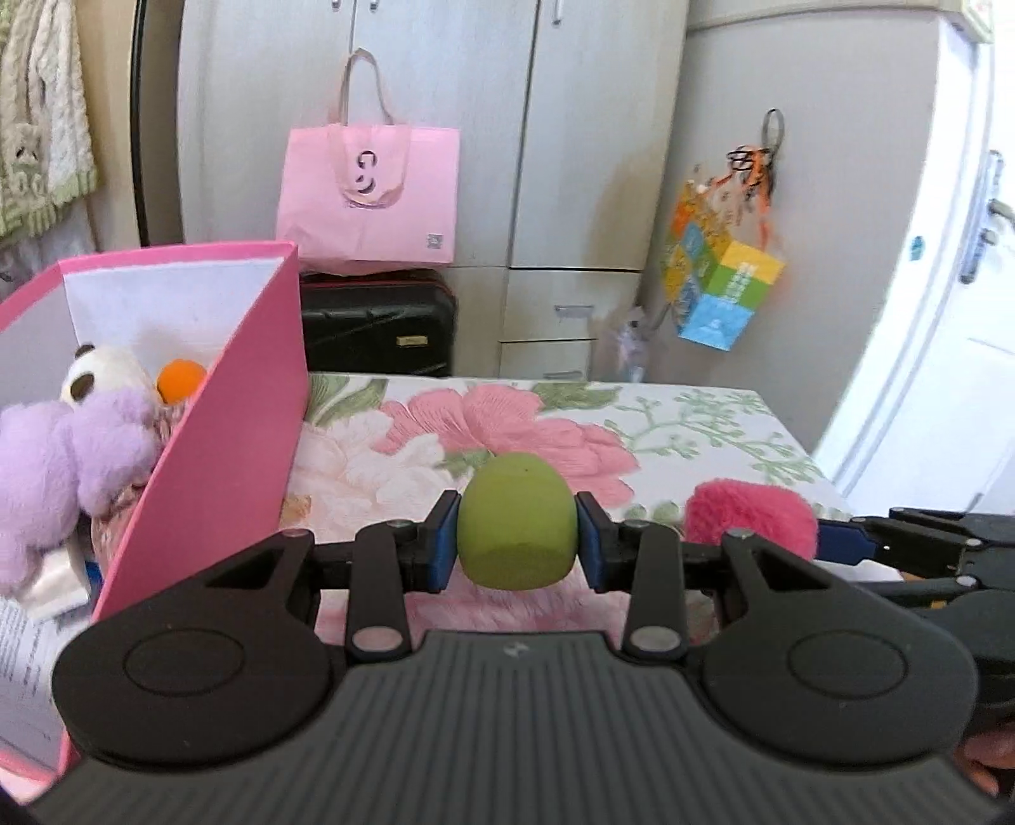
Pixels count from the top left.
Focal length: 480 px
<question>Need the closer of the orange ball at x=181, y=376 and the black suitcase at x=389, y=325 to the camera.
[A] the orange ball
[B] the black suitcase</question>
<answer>A</answer>
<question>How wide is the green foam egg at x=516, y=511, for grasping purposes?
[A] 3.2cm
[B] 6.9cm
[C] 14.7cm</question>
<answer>A</answer>
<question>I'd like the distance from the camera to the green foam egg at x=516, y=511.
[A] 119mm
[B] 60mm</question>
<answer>A</answer>
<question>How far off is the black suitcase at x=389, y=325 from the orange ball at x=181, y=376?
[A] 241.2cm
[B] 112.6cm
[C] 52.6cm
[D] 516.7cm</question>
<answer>C</answer>
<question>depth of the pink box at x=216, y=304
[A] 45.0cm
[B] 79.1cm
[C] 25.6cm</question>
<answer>C</answer>
